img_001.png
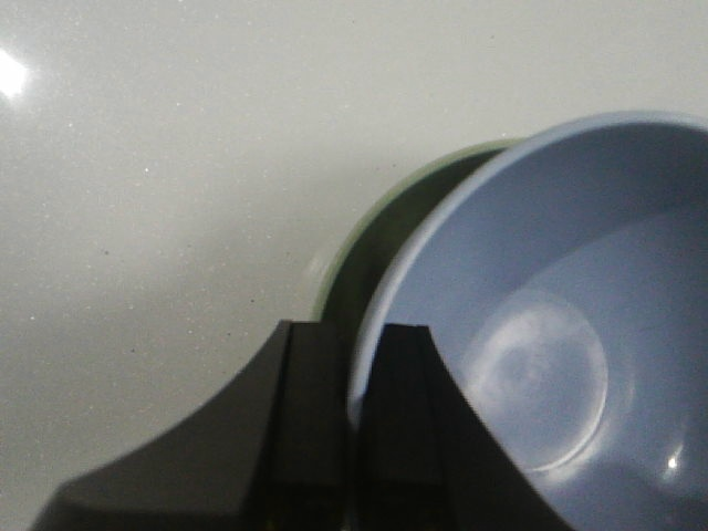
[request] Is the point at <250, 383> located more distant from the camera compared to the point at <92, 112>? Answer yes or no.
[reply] No
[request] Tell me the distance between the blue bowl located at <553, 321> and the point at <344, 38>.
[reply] 129 millimetres
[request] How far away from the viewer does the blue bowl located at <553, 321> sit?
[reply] 168 millimetres
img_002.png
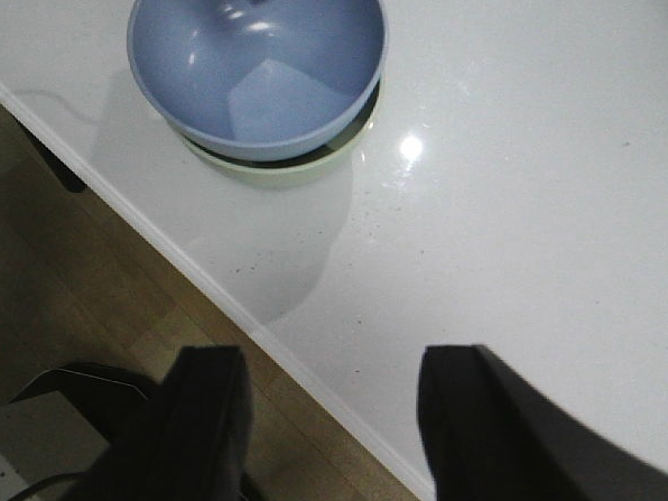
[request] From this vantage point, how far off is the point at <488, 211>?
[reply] 367 millimetres
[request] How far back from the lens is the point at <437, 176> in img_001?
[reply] 187 millimetres
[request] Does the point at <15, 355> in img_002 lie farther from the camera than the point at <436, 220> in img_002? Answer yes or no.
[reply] Yes
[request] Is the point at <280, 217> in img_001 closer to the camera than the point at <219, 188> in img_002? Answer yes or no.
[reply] Yes
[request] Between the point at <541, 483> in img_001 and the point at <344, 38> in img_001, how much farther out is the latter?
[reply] 46 millimetres
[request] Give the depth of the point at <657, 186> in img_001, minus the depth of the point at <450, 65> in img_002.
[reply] -263 millimetres
